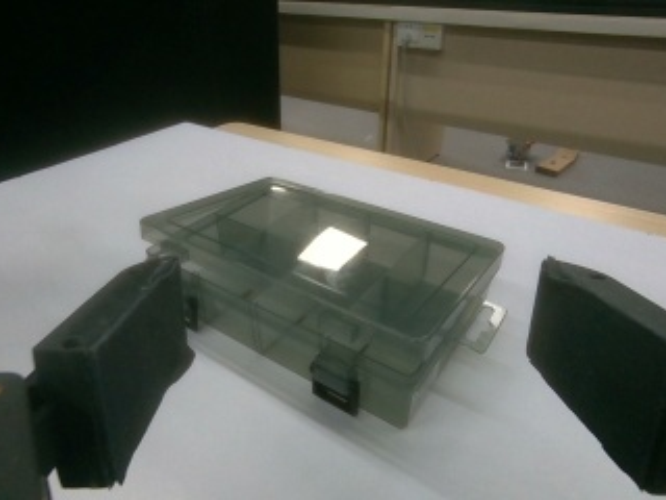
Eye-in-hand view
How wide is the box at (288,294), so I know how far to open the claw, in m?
About 0.201 meters.

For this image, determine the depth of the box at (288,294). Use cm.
About 24.3 centimeters.

